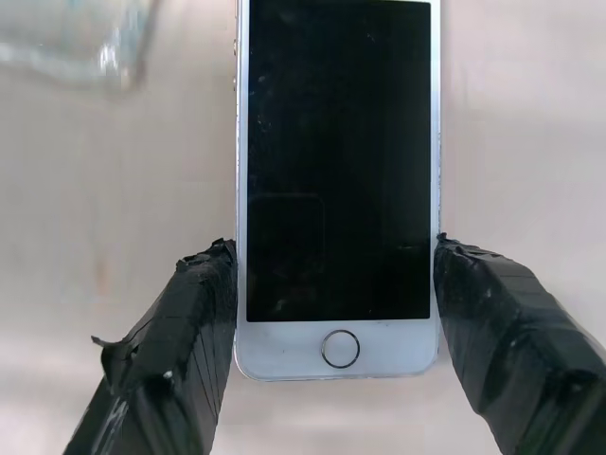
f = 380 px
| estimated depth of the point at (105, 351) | 0.063 m |
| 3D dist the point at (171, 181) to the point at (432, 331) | 0.083 m |
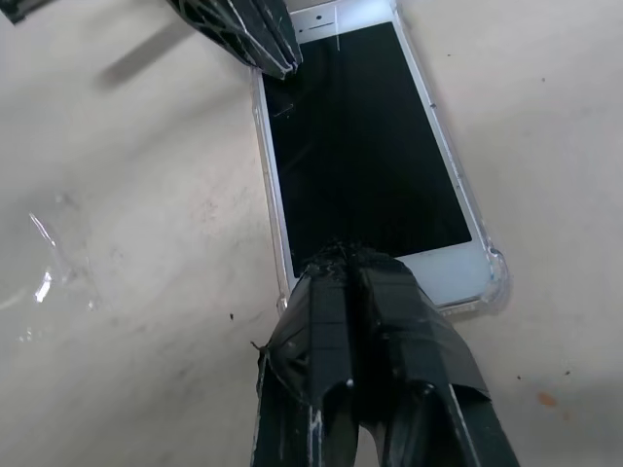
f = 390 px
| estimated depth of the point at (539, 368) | 0.087 m |
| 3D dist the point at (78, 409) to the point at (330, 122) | 0.107 m |
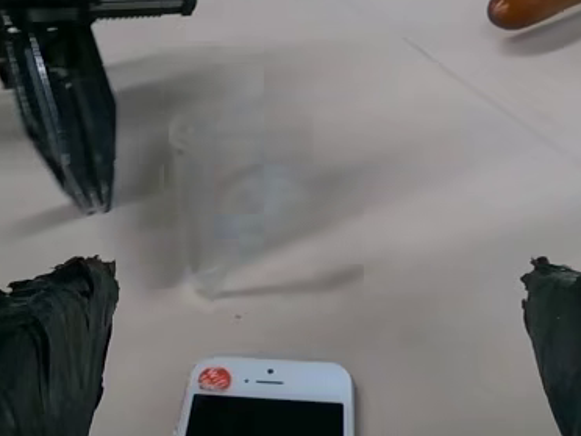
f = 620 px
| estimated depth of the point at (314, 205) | 0.269 m |
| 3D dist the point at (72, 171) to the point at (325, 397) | 0.116 m |
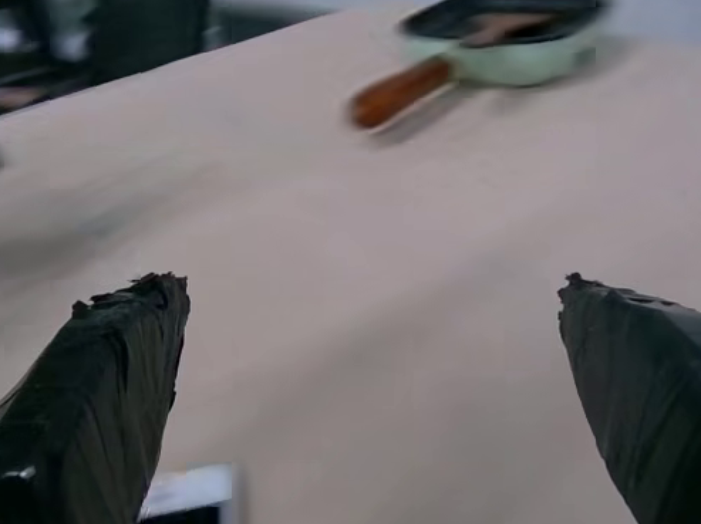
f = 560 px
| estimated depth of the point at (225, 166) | 0.409 m |
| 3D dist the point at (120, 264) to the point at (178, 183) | 0.094 m |
